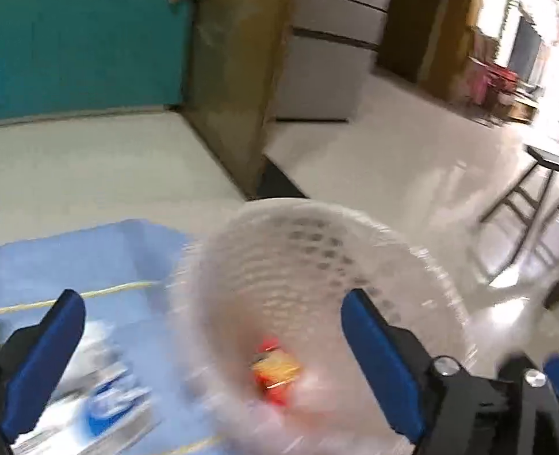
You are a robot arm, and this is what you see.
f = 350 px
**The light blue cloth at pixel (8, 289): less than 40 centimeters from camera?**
yes

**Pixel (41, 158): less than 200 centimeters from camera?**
yes

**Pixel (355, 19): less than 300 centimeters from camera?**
yes

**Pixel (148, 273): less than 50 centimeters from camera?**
yes

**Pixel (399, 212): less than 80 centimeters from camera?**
no

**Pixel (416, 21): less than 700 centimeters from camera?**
yes

